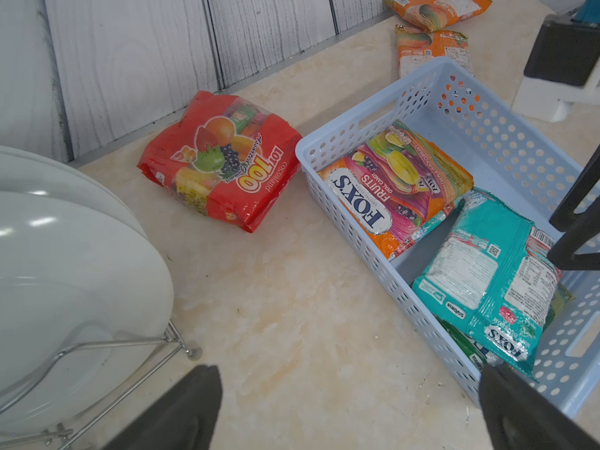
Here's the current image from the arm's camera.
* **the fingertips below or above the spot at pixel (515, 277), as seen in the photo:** Below
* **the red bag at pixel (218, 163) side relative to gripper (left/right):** Left
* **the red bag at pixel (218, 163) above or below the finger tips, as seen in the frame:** Above
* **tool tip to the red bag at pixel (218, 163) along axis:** 25.6 centimeters
